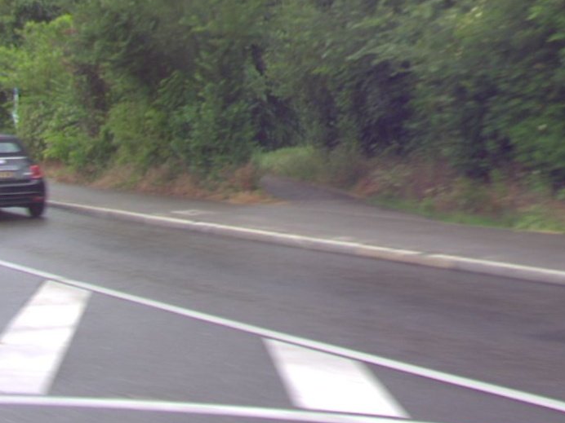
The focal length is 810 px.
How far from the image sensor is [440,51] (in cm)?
1340

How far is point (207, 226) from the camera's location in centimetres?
1236

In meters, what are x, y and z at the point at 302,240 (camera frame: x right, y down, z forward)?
(0.28, 0.36, 10.66)

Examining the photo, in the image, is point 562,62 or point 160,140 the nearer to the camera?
point 562,62

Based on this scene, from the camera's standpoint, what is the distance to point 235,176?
55.8ft

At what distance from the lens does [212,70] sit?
1713cm

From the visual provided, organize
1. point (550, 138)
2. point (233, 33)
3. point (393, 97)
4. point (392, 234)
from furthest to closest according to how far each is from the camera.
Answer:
point (393, 97) → point (233, 33) → point (550, 138) → point (392, 234)

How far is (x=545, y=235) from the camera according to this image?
10802 millimetres

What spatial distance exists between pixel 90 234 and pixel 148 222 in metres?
1.03

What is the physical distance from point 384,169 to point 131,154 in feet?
20.4

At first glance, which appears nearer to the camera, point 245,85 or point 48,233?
point 48,233

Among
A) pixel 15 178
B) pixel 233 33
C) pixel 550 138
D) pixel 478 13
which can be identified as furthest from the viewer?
pixel 233 33

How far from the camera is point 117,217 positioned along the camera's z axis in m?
14.7

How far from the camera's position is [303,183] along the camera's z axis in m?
24.1

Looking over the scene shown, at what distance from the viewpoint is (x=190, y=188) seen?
59.7ft

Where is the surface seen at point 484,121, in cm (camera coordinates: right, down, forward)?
(360, -155, 1411)

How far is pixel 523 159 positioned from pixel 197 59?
28.0 feet

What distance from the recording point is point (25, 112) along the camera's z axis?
93.6ft

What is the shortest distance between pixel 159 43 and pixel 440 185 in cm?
796

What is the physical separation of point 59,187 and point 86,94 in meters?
10.2

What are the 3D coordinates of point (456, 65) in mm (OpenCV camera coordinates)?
(2791, -2263, 12688)

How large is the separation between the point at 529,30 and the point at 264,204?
5978 mm

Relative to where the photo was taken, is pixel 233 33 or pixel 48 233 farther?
pixel 233 33
